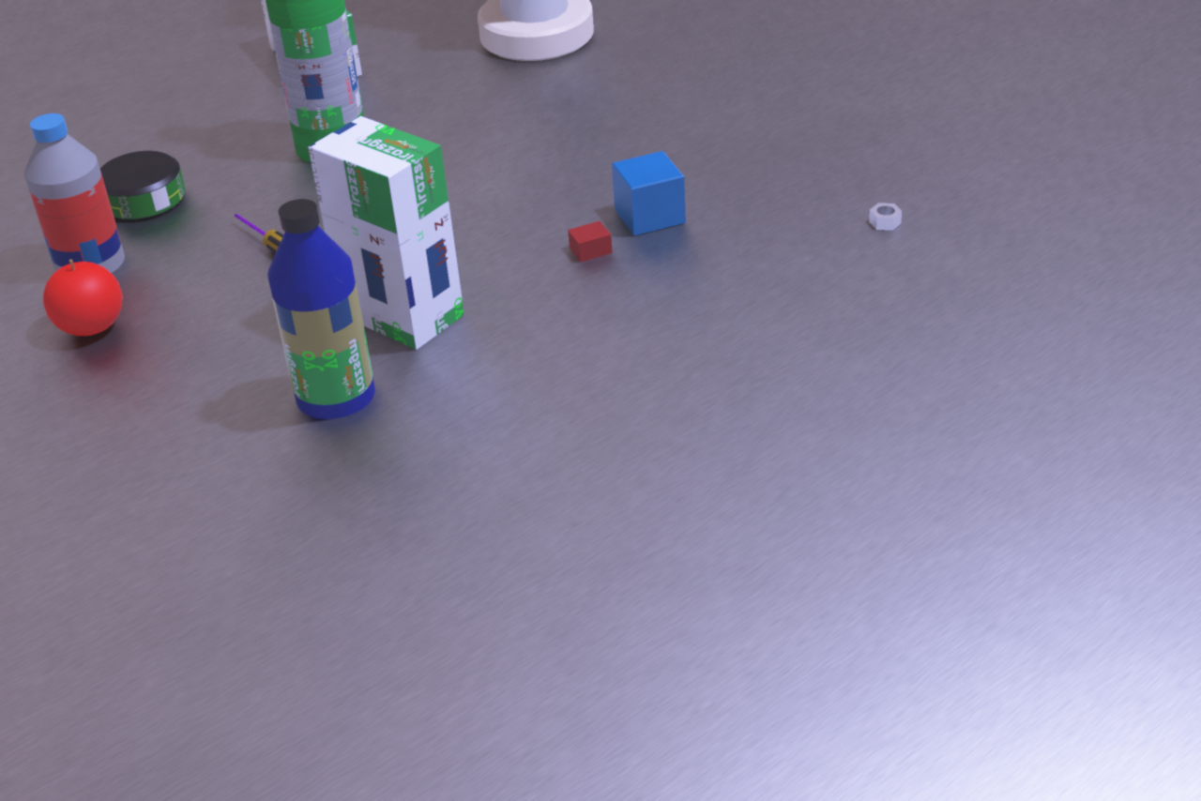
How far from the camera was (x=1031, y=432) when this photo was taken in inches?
50.43

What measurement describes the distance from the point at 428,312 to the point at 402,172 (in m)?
0.142

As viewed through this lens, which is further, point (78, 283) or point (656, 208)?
point (656, 208)

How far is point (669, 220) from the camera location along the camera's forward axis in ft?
5.056

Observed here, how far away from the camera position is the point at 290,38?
5.239 feet

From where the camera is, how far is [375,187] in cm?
132.7

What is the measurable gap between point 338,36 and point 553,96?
0.860 feet

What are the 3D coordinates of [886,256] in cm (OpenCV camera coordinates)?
(26.0, -13.1, 148.6)

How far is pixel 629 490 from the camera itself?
125.7cm

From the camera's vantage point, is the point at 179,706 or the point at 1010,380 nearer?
the point at 179,706

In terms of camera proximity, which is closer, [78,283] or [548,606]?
[548,606]

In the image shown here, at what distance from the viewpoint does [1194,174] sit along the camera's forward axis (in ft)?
5.129

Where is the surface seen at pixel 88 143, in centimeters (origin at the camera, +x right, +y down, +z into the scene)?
(-54.8, -27.6, 174.7)

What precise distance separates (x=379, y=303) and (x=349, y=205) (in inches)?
3.73

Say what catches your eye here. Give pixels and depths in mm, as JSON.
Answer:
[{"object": "bottle", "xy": [70, 198], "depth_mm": 1481}]

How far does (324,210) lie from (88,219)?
0.851ft

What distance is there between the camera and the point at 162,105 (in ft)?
5.922

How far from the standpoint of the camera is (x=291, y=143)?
1.720 m
